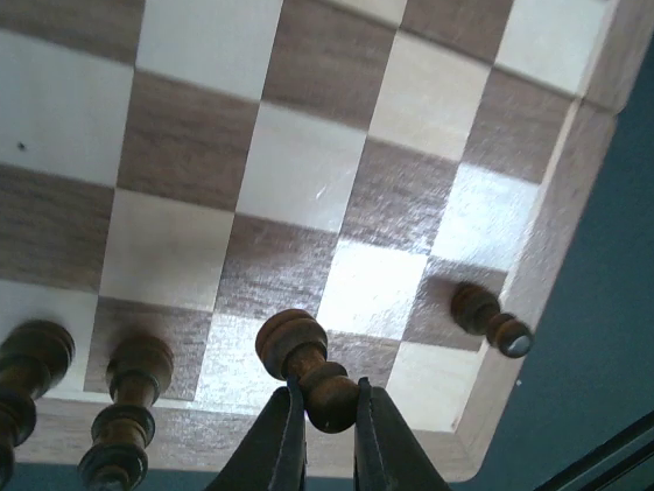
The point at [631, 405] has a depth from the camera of 22.2 centimeters.
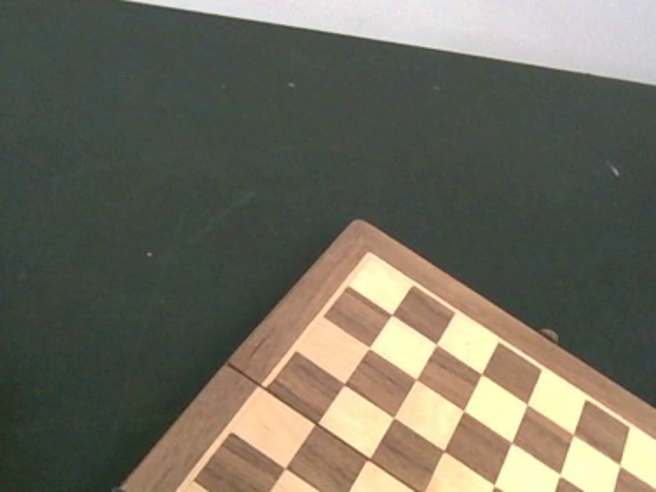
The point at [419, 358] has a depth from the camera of 37.6 centimeters.
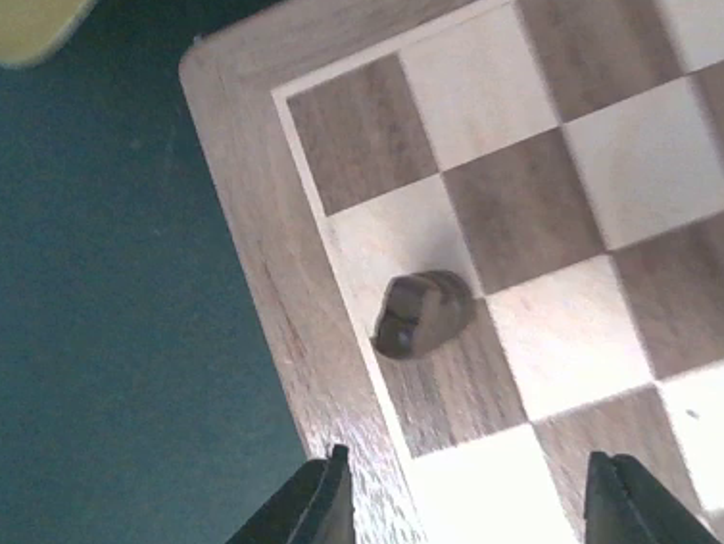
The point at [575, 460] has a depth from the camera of 16.7 centimeters.
